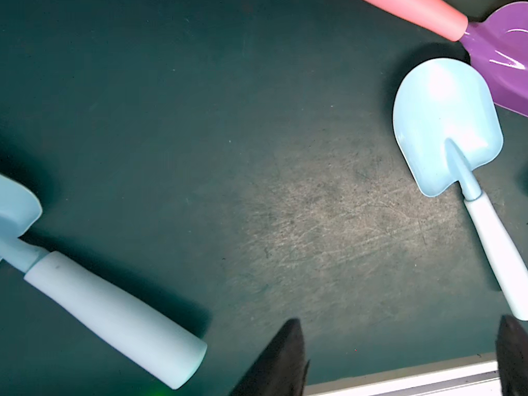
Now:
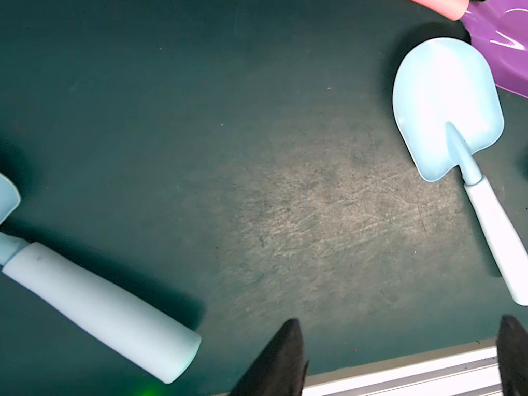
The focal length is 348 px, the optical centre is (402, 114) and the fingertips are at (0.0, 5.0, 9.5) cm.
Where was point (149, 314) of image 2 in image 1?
[159, 322]
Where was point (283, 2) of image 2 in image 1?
[289, 25]
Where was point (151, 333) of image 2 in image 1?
[160, 339]
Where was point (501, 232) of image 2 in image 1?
[501, 247]
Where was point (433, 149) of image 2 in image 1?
[433, 165]
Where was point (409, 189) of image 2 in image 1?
[409, 203]
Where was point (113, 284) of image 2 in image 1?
[125, 292]
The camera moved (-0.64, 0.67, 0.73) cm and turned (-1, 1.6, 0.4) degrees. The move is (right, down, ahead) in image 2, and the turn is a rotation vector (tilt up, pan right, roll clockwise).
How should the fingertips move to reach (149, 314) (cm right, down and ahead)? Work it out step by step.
Match in image 1: (159, 322)
Lens distortion: small
With the camera's turn undone = (159, 322) rotated by (1, -1.6, -0.4) degrees = (148, 320)
Shift in y = 320 - 314 = 6 px, too small to triangulate
Estimated depth ~ 19.9 cm
Right of the camera ~ -14.5 cm
Down from the camera ~ 10.7 cm
Offset = (right, down, depth) - fingertips = (-14.5, 10.7, 19.9) - (0.0, 5.0, 9.5) = (-14.5, 5.7, 10.4) cm
Would the fingertips close on that exact spot? no
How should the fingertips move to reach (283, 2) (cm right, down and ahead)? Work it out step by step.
Match in image 1: (289, 25)
Lens distortion: small
With the camera's turn undone = (289, 25) rotated by (1, -1.6, -0.4) degrees = (277, 18)
Shift in y = 18 - 2 = 16 px
Pixels from centre = 18 - 114 = -96 px
Depth = (focal length * move down - pixels from centre * move ahead) / shift = (348 * 0.67 - (-96) * 0.73) / 16 = (233.16 - (-70.08)) / 16 = 303.24 / 16 = 19.0 cm
Right of the camera ~ -6.4 cm
Down from the camera ~ -5.7 cm
Offset = (right, down, depth) - fingertips = (-6.4, -5.7, 19.0) - (0.0, 5.0, 9.5) = (-6.4, -10.7, 9.5) cm
Would the fingertips close on that exact spot? no
